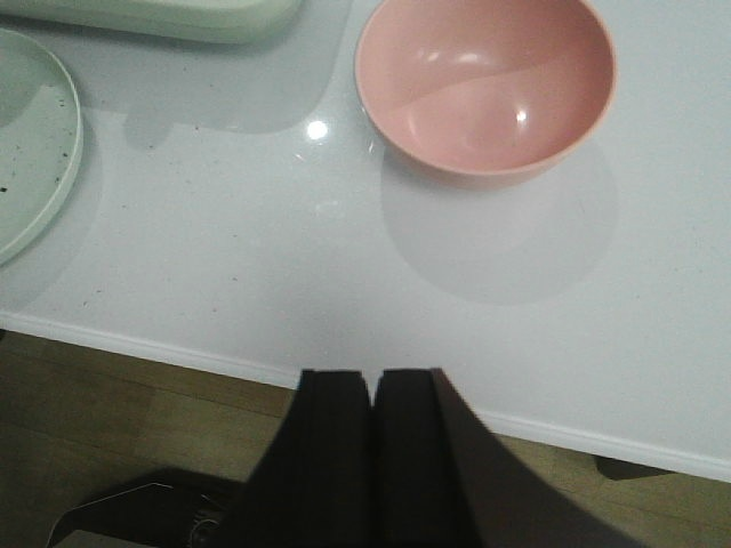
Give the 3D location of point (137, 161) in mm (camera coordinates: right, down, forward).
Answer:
(-140, -62, 354)

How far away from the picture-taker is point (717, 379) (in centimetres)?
28.8

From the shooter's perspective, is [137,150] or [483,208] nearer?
[483,208]

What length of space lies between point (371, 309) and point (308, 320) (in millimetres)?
35

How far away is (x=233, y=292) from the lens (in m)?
0.32

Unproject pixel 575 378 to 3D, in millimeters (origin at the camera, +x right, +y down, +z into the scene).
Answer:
(110, 61, 292)

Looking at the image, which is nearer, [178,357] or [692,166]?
[178,357]

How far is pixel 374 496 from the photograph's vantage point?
80mm

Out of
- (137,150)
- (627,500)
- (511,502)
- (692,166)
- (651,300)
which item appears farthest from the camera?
(627,500)

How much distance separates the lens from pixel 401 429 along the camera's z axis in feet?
0.30

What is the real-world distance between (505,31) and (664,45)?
4.39 inches

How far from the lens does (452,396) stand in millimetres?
98

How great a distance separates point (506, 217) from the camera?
0.33 m

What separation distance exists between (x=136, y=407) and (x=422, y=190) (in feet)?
3.04

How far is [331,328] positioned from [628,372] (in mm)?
156

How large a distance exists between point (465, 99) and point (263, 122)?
12.7 cm

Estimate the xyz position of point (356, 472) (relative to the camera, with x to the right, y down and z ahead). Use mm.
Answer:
(-1, 30, 80)

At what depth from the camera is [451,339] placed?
0.30 metres

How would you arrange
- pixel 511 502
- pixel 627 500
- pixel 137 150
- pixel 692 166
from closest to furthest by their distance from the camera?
pixel 511 502
pixel 692 166
pixel 137 150
pixel 627 500

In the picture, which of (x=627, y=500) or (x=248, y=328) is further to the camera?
(x=627, y=500)

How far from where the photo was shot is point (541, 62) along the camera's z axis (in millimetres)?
341

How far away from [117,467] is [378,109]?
38.54 inches

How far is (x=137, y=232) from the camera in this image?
0.34 m
